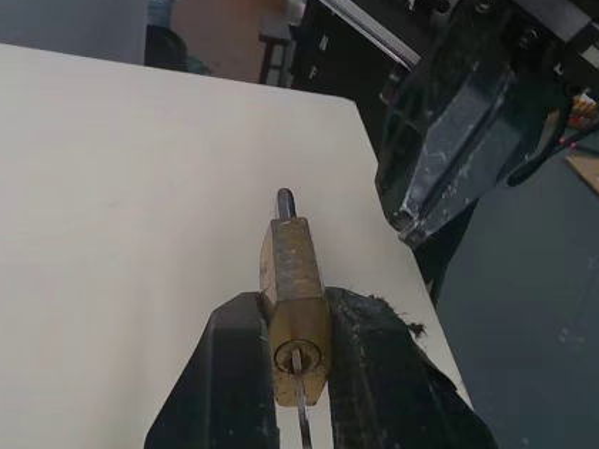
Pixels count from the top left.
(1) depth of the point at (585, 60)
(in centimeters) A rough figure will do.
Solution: 14
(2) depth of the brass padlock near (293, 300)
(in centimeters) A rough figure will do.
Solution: 9
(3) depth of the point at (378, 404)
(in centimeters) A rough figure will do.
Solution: 7
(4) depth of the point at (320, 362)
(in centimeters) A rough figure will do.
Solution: 9
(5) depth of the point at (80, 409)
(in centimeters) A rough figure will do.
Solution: 22
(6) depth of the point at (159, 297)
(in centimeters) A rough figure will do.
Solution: 28
